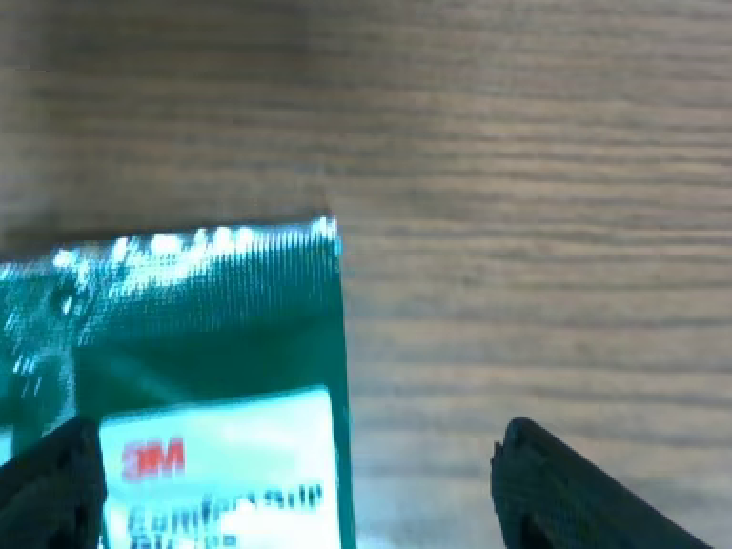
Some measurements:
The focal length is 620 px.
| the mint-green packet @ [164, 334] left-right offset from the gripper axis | 3 cm to the left |
